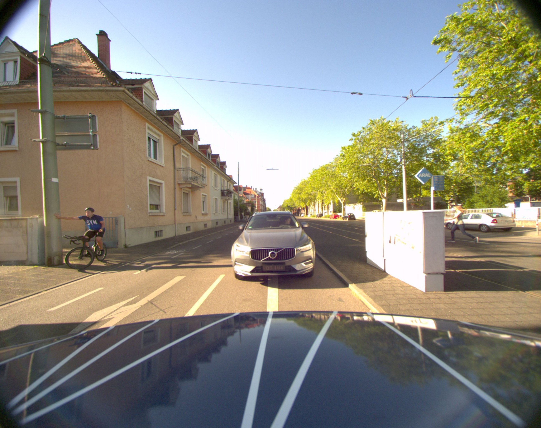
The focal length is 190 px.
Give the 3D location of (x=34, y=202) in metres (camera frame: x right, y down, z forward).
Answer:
(-11.50, -0.68, 9.21)

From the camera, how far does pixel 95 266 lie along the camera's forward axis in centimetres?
660

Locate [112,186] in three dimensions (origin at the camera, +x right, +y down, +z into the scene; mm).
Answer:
(-7718, -1456, 9210)

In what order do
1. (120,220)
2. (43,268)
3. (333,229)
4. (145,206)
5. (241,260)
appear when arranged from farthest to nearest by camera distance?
1. (333,229)
2. (145,206)
3. (120,220)
4. (43,268)
5. (241,260)

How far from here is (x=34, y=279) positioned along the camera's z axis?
17.1 feet

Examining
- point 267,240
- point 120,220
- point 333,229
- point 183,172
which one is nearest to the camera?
point 267,240

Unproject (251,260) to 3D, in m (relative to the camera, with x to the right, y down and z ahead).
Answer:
(-0.40, 0.89, 3.81)

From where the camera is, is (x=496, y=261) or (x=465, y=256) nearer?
(x=496, y=261)

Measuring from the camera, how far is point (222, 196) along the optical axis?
2714 cm

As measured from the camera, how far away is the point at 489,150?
13527mm

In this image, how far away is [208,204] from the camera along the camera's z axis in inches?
842

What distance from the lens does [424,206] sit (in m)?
43.4

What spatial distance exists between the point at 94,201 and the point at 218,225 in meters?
15.9

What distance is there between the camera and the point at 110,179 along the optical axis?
30.2ft

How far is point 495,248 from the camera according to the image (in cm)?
750

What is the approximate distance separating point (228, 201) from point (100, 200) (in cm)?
2122

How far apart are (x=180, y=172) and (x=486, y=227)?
23.1 metres

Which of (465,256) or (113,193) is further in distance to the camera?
(113,193)

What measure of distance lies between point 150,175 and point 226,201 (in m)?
18.1

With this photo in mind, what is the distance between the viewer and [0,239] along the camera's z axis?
5.80 meters

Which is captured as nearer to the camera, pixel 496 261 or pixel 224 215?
pixel 496 261

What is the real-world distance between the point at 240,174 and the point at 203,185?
20.9 m

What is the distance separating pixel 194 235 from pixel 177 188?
3.95 meters
